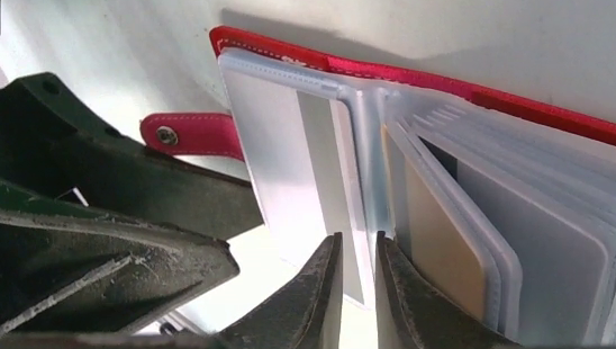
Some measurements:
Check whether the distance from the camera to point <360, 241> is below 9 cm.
No

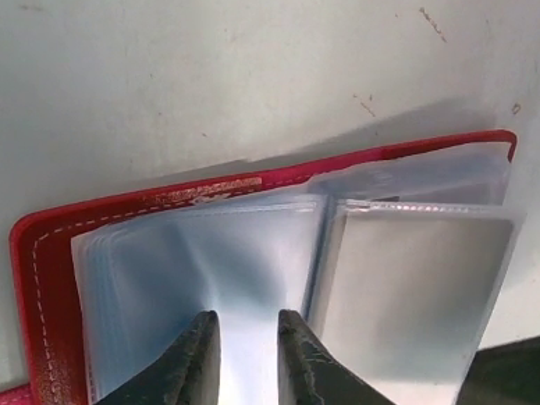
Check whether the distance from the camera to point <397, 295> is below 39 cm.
Yes

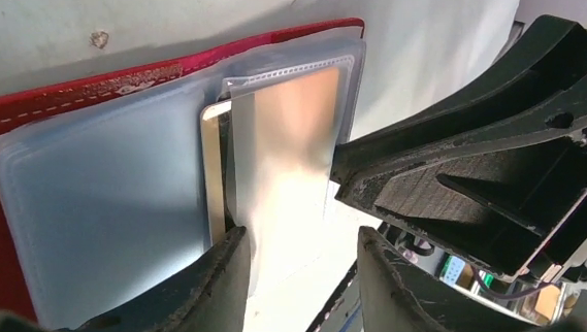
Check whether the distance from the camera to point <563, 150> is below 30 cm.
Yes

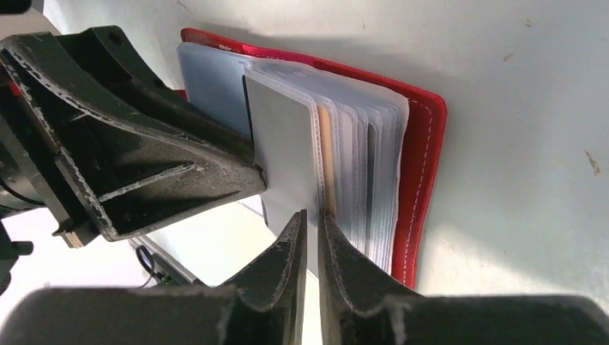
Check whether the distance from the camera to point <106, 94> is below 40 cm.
Yes

